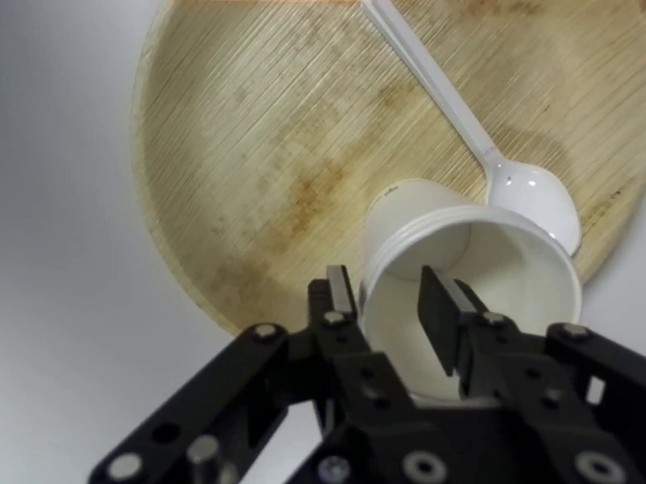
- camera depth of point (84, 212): 11.3 inches
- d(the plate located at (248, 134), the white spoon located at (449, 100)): 4.1 inches
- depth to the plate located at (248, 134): 9.7 inches
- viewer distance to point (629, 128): 8.9 inches
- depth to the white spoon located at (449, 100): 9.0 inches
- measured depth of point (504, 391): 3.7 inches
